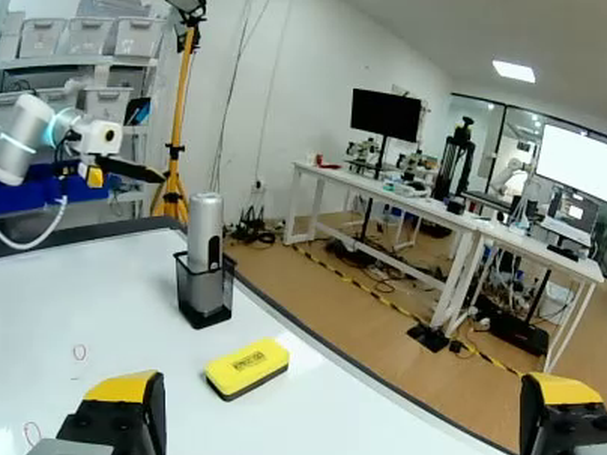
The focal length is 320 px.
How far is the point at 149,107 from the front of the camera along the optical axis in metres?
1.706

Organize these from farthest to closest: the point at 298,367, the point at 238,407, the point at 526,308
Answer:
the point at 526,308
the point at 298,367
the point at 238,407

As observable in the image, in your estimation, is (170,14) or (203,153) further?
(203,153)

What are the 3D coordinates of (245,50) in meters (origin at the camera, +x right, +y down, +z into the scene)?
(-0.563, -1.596, 2.519)

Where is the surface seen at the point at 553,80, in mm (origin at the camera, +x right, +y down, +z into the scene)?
(3461, -2196, 3098)

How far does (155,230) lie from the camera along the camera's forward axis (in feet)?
2.535

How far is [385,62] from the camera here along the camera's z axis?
3.738 m

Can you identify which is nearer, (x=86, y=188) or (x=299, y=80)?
(x=86, y=188)

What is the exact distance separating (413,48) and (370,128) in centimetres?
262.4

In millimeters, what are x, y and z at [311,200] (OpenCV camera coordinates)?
(92, -310, 3622)

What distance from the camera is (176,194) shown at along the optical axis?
5.959ft

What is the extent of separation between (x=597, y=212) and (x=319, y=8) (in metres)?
3.181

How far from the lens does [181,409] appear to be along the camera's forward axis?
0.303 meters

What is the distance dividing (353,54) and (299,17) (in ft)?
3.002

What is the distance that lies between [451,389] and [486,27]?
356.9 cm

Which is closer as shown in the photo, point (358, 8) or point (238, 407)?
point (238, 407)

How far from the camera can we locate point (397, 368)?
1.491 m

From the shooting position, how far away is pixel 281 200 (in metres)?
3.385

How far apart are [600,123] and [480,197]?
141.67 inches

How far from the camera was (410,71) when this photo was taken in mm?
4167

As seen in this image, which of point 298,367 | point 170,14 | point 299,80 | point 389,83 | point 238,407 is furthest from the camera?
point 389,83

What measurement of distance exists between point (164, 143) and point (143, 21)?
110.3 cm

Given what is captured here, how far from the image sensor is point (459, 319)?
6.241 feet
